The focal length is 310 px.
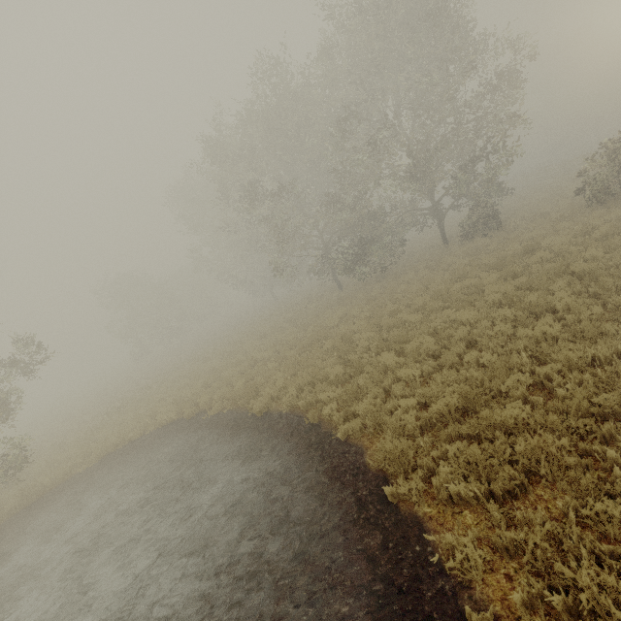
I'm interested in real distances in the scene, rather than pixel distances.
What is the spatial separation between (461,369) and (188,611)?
7.21m

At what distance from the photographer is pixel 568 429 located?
4570 mm

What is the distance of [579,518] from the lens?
3811 millimetres

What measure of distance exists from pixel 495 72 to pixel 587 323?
19.0 meters

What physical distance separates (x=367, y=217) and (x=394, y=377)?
16.8 metres

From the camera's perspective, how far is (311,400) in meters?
9.53

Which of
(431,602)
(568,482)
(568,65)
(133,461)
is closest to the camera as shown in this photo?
(431,602)

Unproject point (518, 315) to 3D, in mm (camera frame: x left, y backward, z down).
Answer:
(-5446, -8125, 140)

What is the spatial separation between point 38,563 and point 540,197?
34.3m

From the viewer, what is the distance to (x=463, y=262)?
1603 cm

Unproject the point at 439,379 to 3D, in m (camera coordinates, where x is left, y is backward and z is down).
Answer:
(-3.02, -7.29, 1.63)

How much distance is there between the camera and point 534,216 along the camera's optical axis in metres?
18.3

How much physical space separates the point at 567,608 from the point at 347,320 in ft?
42.3

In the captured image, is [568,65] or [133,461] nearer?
[133,461]

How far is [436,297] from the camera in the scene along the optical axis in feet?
43.9

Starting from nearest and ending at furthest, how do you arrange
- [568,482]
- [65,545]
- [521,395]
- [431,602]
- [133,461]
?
[431,602] → [568,482] → [521,395] → [65,545] → [133,461]

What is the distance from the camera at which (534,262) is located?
12.2m

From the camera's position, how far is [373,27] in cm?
1591

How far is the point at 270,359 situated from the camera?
15836 millimetres

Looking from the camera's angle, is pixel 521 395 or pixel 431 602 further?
pixel 521 395

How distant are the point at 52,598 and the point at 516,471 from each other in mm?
9954
